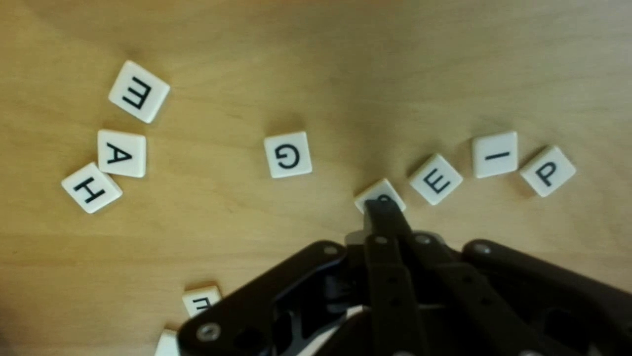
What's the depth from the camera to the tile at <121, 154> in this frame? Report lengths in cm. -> 15.7 cm
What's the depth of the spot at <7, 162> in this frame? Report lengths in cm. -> 16.2 cm
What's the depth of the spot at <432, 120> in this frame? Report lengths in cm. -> 16.2 cm
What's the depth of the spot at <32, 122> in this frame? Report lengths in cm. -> 15.6 cm
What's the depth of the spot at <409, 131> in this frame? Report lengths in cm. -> 16.3 cm
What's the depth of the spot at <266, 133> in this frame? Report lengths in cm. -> 16.1 cm
